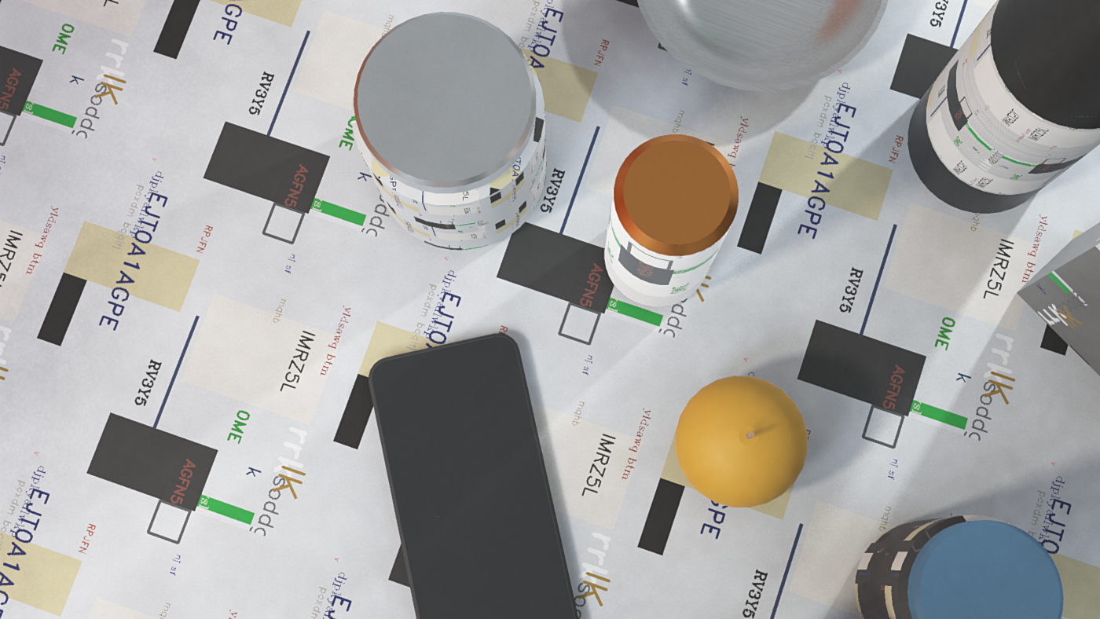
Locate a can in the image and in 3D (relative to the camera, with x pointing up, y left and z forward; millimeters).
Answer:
[669,218], at (38, -50, 624)

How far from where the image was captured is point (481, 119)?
0.645 metres

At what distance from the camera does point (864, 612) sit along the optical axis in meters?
0.707

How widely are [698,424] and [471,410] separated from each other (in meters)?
0.116

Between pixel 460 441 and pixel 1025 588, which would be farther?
pixel 460 441

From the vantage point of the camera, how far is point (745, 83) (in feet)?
2.447

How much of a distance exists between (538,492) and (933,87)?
10.85 inches

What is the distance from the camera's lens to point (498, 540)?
72.6 cm

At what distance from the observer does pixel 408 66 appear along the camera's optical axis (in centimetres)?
64.9

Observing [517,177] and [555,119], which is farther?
[555,119]

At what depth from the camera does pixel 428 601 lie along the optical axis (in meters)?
0.722

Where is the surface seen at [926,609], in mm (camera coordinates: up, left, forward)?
(-123, -155, 611)

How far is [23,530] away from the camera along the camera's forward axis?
737 millimetres

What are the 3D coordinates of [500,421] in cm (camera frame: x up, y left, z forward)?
(-5.5, 2.4, 73.6)

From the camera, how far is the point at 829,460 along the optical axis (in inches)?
29.14

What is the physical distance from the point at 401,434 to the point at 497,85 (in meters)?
0.189

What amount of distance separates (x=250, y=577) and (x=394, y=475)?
0.285 feet

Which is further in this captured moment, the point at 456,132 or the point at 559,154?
the point at 559,154
